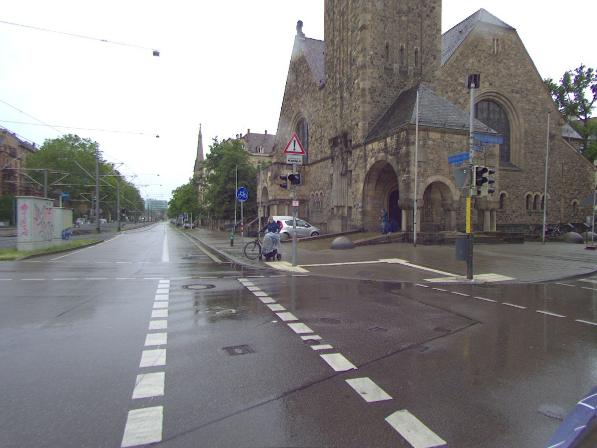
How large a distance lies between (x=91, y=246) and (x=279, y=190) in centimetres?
1860

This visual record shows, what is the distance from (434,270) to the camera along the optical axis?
12.3 m

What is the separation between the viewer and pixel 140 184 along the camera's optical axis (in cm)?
4871

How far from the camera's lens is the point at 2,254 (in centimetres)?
1267

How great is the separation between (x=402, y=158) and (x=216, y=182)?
3422 cm

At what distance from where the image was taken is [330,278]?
10.4 metres

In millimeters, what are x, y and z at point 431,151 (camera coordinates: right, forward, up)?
(7938, 22157, 4187)

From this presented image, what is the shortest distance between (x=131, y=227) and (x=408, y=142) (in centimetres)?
6008

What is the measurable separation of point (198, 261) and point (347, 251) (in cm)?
708

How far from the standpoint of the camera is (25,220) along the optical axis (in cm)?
1402

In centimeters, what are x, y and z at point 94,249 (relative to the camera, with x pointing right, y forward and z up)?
(-995, 1788, -121)

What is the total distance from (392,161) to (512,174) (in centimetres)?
1722

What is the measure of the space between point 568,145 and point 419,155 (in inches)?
1023

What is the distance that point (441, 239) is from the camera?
20.4m

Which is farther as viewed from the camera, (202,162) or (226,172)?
(202,162)

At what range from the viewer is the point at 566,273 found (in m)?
11.4

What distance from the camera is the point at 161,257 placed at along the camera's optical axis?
15003mm

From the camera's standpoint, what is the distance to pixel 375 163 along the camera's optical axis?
25497mm

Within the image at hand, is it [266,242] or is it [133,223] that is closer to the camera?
[266,242]

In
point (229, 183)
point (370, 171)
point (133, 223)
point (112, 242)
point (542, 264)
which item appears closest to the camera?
point (542, 264)

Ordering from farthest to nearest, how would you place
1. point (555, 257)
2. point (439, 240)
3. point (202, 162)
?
point (202, 162), point (439, 240), point (555, 257)

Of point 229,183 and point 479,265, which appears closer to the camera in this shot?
point 479,265

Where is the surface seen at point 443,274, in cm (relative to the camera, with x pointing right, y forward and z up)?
(446, 1153, -151)
